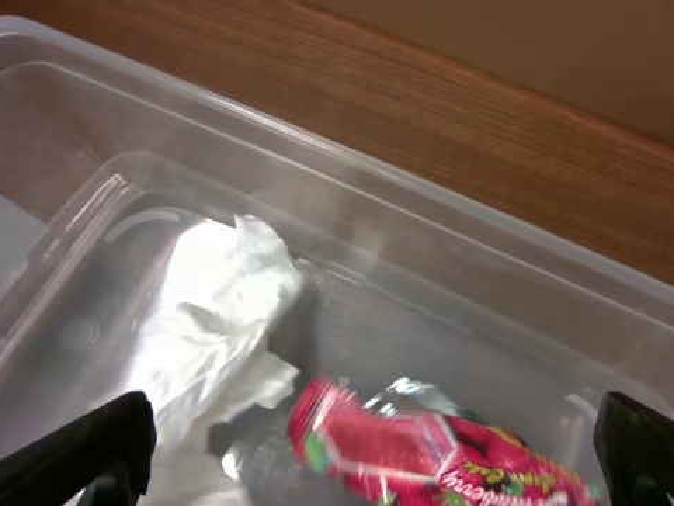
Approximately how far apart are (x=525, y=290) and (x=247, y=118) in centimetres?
12.1

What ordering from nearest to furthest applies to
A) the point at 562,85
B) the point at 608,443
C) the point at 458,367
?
the point at 608,443 → the point at 458,367 → the point at 562,85

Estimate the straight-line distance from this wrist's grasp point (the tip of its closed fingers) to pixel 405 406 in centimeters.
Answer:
12.5

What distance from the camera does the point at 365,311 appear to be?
0.23 metres

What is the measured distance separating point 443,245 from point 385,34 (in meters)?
0.19

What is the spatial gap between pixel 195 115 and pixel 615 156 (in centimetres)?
23.6

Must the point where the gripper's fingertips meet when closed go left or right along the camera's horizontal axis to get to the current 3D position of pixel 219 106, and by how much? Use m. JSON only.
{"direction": "left", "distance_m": 0.047}

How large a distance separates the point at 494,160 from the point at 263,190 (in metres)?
0.14

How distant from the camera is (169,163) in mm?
228

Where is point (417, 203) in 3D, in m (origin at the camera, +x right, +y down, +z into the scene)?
(0.028, -0.017, 0.153)

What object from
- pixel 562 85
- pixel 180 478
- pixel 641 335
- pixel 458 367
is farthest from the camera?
pixel 562 85

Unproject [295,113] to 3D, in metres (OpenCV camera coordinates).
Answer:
(-0.024, -0.085, 0.280)

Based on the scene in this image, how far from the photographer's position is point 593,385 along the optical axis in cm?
20.8

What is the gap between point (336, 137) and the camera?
0.894 ft

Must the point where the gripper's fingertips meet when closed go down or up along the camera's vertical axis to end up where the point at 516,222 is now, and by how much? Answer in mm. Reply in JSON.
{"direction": "up", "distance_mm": 44}

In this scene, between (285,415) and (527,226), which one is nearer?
(527,226)

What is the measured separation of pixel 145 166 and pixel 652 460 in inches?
9.54

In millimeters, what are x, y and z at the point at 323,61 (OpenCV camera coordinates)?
(-8, -122, 291)

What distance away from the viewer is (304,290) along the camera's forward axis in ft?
0.77

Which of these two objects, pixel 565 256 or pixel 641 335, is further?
pixel 641 335

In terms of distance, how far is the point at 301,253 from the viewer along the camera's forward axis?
0.789 feet

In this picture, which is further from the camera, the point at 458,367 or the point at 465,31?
the point at 465,31

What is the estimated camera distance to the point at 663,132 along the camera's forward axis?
0.835 ft

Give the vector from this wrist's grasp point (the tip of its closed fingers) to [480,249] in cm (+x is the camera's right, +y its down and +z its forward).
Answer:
(4.4, -3.5, 6.4)

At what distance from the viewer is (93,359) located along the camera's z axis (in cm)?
23.1

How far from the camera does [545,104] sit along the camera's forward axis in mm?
273
